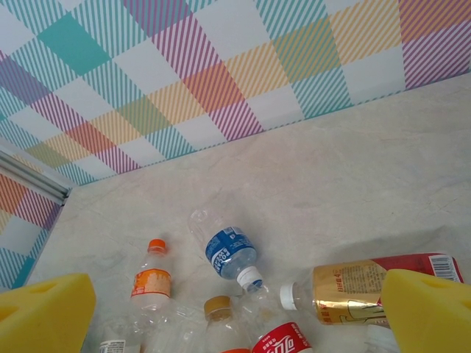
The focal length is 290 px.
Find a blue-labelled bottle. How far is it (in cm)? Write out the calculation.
Pixel: (226, 245)
Opposite edges: (207, 257), (247, 237)
Apparent span = sqrt((247 - 207)^2 + (257 - 237)^2) = 45 px
Actual span ≈ 6.5 cm
Depth = focal length * actual span / apparent span = 290 * 6.5 / 45 = 41.9 cm
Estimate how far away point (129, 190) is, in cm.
70.6
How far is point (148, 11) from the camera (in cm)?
42.8
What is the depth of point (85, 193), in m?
0.80
